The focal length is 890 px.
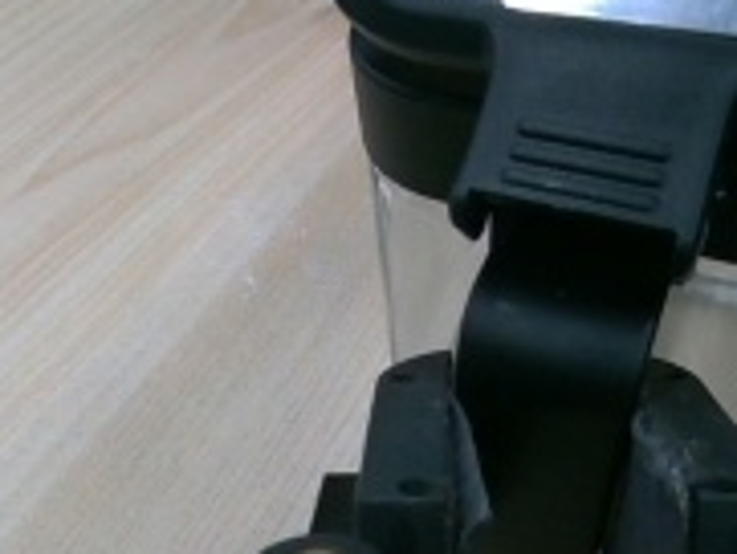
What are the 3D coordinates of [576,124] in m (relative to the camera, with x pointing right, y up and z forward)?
(0.019, 0.014, 0.081)

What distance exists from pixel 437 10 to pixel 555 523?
0.171ft

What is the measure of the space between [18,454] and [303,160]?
0.105m

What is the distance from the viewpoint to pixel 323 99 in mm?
263

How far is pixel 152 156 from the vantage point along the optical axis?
0.246m

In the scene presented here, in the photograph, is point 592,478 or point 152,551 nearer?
point 592,478

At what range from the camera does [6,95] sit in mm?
275

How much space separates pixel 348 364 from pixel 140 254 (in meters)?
0.063

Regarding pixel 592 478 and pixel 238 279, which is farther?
pixel 238 279

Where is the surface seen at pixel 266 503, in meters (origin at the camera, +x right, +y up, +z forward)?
(-0.018, -0.041, 0.161)

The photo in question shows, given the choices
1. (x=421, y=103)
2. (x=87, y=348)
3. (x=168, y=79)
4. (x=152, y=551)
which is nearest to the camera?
(x=421, y=103)

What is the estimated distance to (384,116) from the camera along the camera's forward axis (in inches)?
3.91

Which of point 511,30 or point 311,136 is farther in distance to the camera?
point 311,136

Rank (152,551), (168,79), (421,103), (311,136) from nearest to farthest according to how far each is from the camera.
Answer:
(421,103) → (152,551) → (311,136) → (168,79)

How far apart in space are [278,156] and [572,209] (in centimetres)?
17.1

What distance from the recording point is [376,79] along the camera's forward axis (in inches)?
3.84

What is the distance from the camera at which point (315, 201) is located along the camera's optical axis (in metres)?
0.227

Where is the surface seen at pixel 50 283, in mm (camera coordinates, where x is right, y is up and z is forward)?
(-72, -2, 212)

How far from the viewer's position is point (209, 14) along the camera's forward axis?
30.7 centimetres

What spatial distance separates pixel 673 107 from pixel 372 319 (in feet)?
0.398

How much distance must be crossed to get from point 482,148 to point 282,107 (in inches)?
7.27

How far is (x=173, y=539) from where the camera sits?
158mm

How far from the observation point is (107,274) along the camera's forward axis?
8.34 inches
